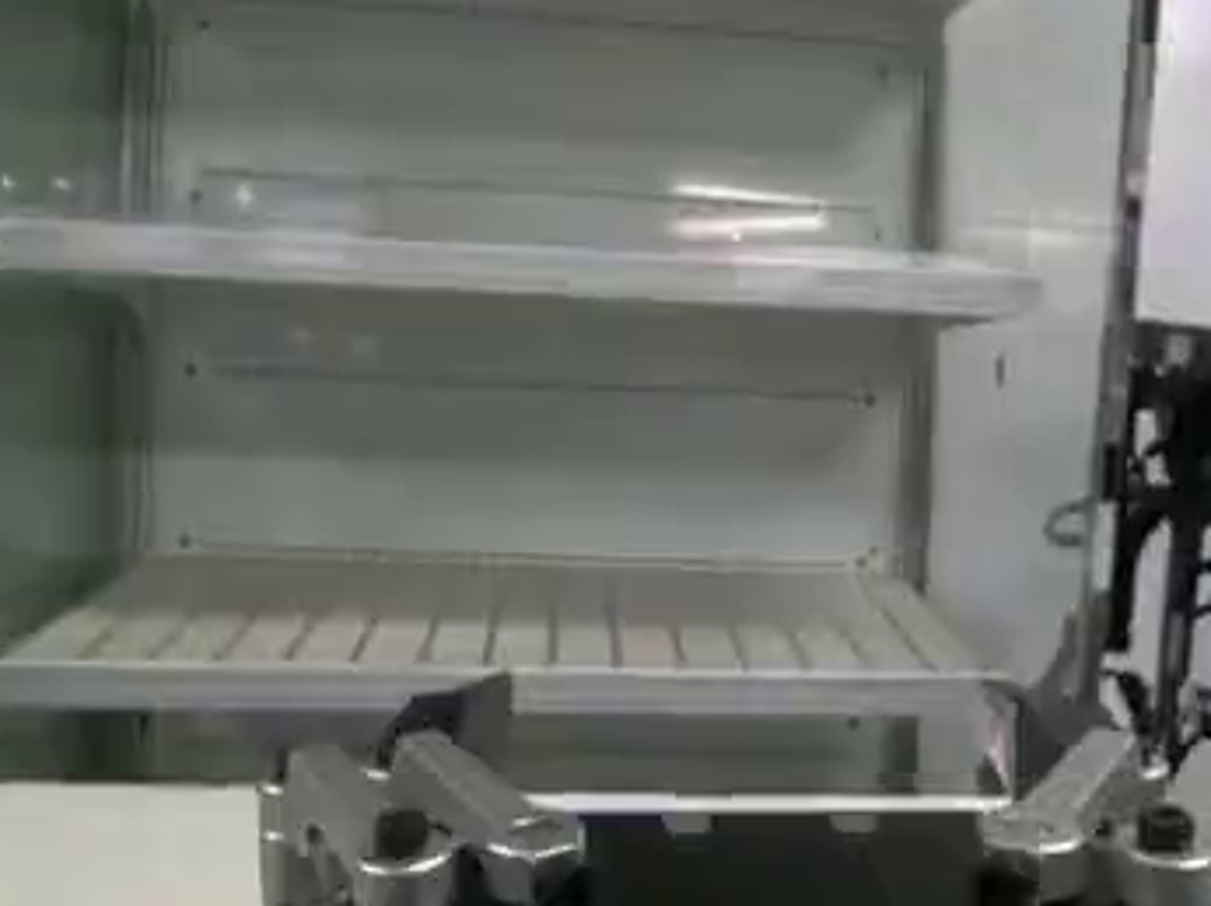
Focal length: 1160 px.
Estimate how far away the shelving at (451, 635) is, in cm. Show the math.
Real size ~ 87.3 cm
Opposite edges: (40, 631), (957, 641)
Size in the image = sqrt((957 - 40)**2 + (641 - 631)**2) = 917 px
Depth = focal length * real size / size in the image = 1160 * 87.3 / 917 = 110.4 cm
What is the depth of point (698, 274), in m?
0.980
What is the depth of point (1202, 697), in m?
1.186
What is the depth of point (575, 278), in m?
0.973
